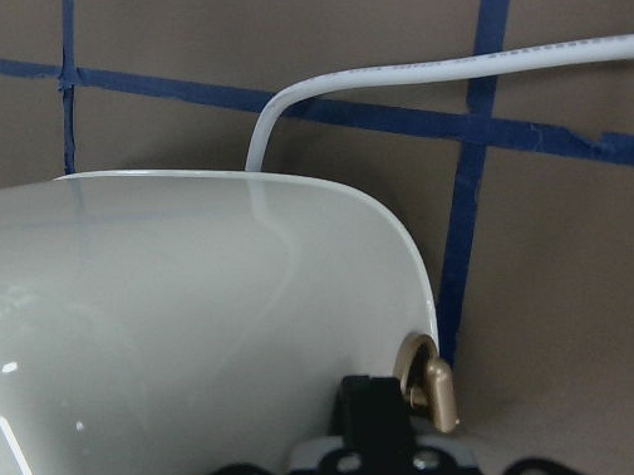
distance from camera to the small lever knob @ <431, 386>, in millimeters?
The range from the camera to the small lever knob @ <431, 386> is 192 mm.
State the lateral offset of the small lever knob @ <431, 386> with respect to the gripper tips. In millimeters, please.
In the left-right direction, the small lever knob @ <431, 386> is displaced from the claw by 22 mm to the right.
